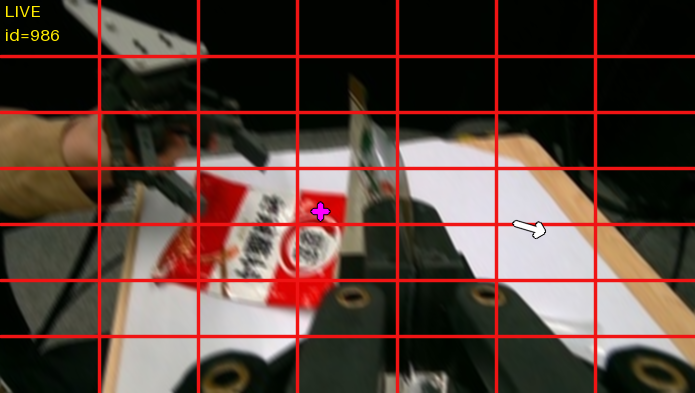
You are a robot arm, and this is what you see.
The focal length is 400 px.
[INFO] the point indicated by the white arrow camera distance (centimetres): 47.5
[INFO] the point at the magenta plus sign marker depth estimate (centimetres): 46.4
